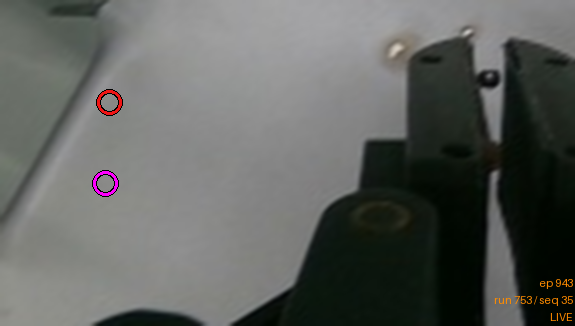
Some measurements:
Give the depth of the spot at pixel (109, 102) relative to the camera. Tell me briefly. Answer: Approximately 5.6 inches.
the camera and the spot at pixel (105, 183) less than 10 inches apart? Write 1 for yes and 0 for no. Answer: 1
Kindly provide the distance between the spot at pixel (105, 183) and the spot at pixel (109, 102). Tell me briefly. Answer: That's roughly 0.6 inches.
